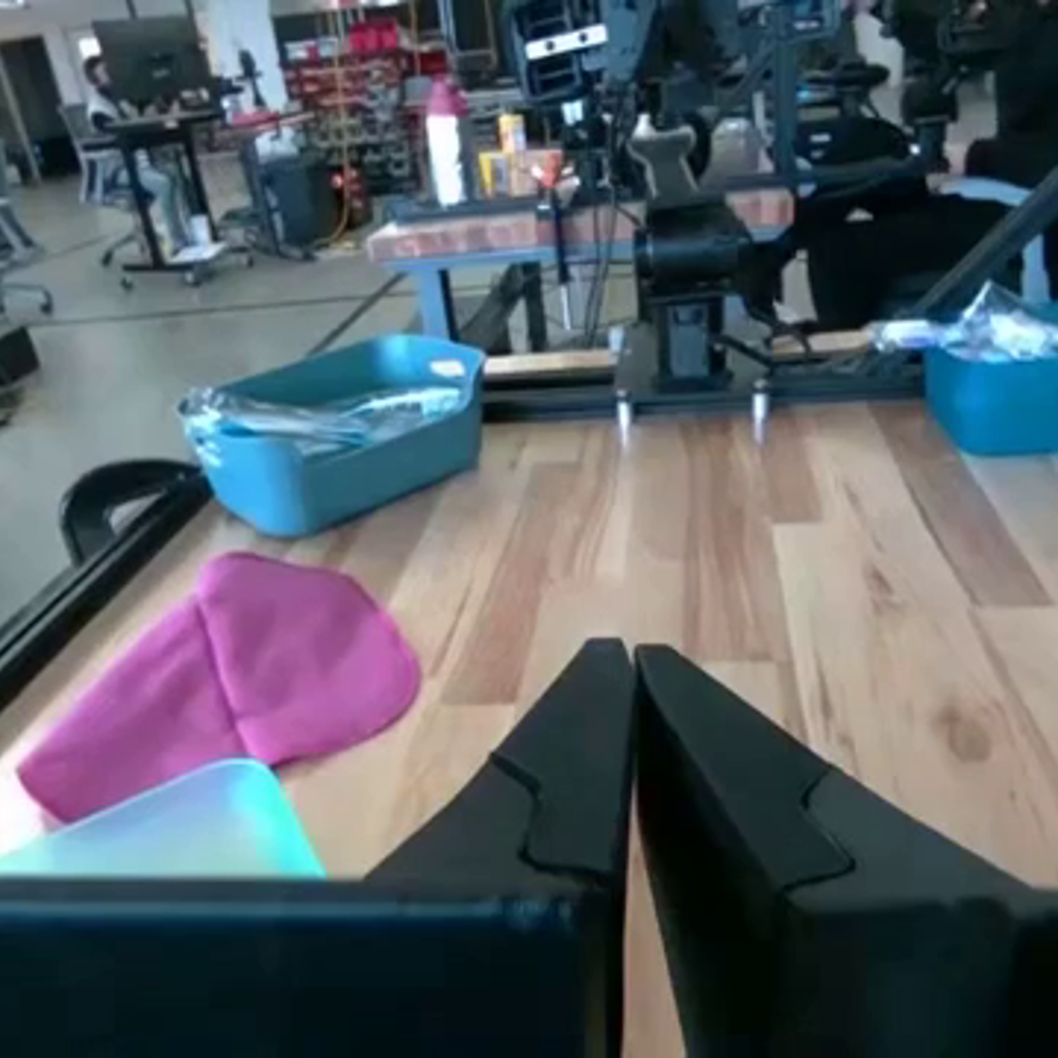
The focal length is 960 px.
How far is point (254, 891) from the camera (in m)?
0.037
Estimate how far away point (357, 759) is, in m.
0.433
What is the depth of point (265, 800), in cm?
32.9
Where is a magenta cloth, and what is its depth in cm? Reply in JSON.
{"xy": [274, 671], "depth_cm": 49.1}
